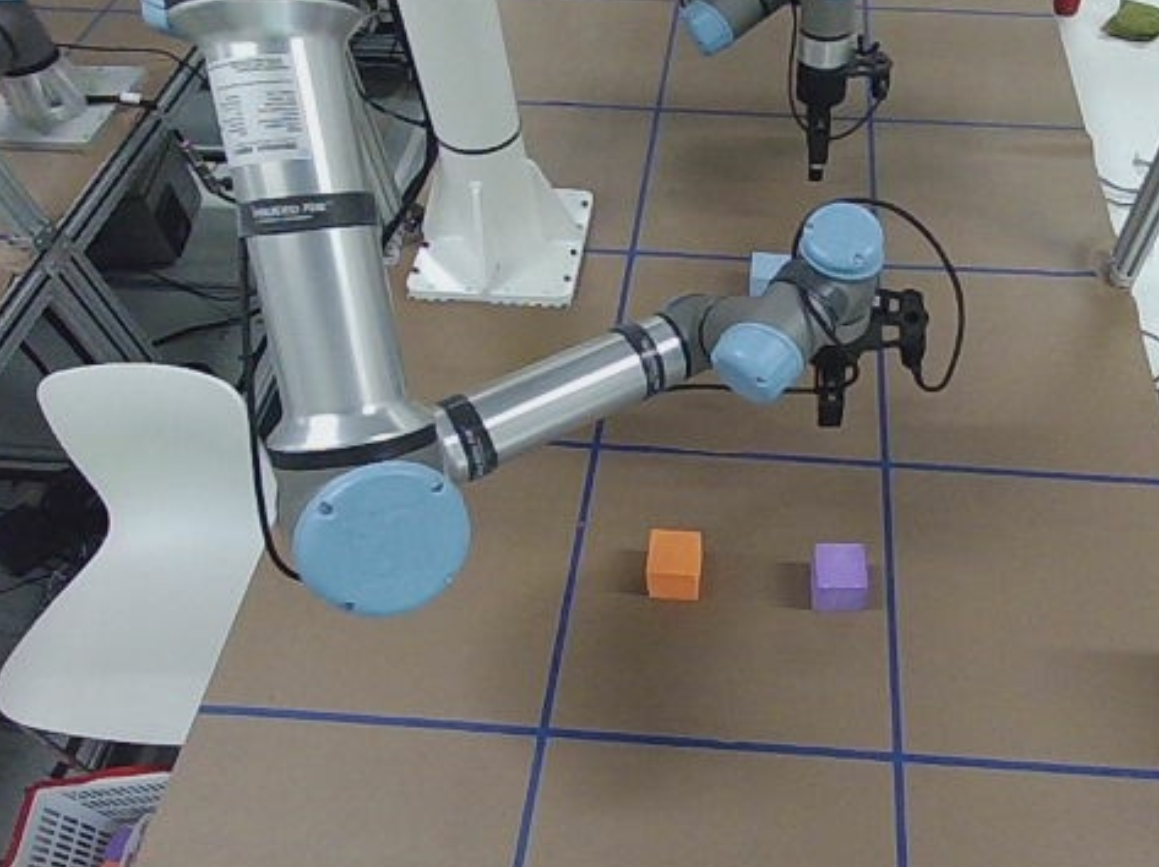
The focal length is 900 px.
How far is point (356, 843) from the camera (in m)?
0.951
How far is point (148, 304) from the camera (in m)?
2.420
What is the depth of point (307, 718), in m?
1.028
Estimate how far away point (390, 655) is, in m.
1.071
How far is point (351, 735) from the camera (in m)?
1.015
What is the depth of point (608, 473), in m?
1.225
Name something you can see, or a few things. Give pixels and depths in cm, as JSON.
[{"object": "white pedestal column", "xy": [493, 224], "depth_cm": 136.4}]
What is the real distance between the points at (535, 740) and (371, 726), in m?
0.188
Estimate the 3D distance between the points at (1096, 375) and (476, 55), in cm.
96.4
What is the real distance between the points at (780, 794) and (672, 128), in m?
1.223
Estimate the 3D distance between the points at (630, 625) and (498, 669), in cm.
16.2
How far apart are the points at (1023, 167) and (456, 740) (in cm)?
133.7
